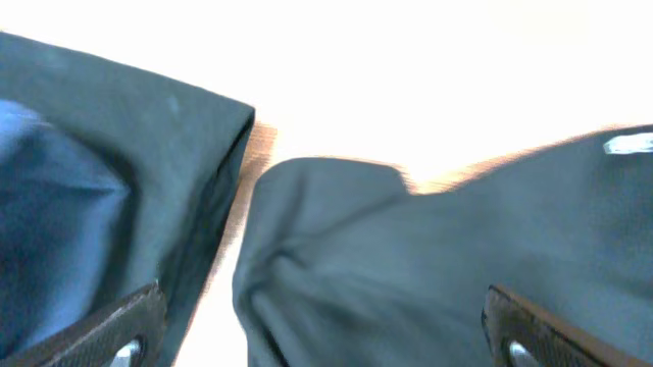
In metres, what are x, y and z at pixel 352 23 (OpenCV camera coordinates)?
(0.020, -0.130, 0.267)

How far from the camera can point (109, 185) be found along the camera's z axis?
15.6cm

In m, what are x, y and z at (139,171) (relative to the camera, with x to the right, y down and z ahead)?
(-0.097, -0.006, 0.169)

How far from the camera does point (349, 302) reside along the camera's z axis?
0.217 metres

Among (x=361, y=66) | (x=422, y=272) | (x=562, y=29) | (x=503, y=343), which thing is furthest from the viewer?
(x=562, y=29)

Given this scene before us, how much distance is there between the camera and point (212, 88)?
0.808 feet

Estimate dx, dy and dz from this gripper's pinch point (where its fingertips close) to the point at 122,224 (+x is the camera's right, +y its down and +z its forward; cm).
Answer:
(-10.0, -1.4, 6.6)

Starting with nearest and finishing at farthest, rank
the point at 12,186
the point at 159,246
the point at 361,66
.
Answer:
the point at 12,186 → the point at 159,246 → the point at 361,66

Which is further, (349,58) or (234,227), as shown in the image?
(349,58)

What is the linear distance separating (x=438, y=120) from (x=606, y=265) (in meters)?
0.158

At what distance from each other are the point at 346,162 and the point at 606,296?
8.10 inches

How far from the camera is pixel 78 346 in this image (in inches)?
2.47

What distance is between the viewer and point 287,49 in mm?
257

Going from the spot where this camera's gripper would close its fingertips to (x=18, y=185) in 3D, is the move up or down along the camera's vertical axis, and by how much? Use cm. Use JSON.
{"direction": "up", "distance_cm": 3.3}

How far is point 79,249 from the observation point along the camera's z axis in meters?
0.149

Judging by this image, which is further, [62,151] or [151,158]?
[151,158]

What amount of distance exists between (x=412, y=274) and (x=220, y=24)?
0.235 m

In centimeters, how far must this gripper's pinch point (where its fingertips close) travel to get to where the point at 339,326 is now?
13.1

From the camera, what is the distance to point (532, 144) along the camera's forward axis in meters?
0.261

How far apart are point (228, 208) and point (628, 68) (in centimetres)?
35.2

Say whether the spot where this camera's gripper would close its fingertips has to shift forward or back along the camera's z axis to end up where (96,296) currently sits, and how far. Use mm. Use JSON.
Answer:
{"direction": "forward", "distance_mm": 59}

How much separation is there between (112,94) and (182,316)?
0.137 meters

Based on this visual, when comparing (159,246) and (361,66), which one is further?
(361,66)

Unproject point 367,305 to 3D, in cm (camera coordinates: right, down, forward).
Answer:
(2.6, 8.0, 21.8)

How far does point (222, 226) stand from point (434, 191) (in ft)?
0.504

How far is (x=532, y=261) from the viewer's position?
0.236 m

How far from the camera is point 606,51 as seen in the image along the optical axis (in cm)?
28.5
